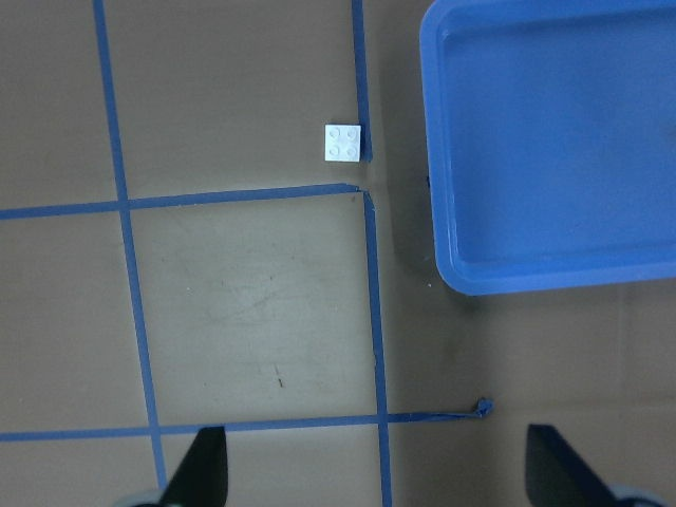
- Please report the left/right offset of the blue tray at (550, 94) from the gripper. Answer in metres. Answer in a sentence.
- The TCP must translate sideways to align with the blue tray at (550, 94), by 0.178 metres to the right.
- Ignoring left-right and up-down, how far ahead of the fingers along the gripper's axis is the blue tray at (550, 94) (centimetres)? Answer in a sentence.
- Measured along the approach axis, the fingertips are short of the blue tray at (550, 94) by 31.2 centimetres.
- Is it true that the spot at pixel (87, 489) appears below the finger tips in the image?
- Yes.
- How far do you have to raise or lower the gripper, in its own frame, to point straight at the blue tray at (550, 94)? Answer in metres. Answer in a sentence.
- For the arm to point straight at the blue tray at (550, 94), its up/down shift in the gripper's own frame is 0.171 metres up.
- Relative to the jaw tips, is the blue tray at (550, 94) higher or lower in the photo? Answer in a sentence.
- The blue tray at (550, 94) is higher in the photo.
